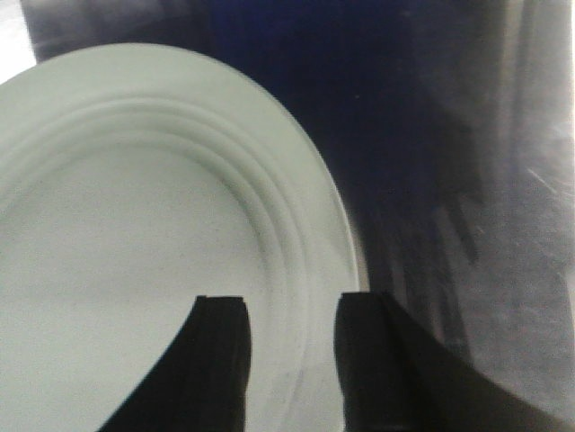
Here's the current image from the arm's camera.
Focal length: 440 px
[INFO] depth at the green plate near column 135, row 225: 20.1 cm.
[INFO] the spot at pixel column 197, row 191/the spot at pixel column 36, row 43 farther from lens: The spot at pixel column 36, row 43.
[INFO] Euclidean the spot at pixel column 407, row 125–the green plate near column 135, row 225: 12.7 cm.
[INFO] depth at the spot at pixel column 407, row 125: 18.9 cm.
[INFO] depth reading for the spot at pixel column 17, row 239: 21.1 cm.
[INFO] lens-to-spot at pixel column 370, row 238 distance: 17.9 cm.
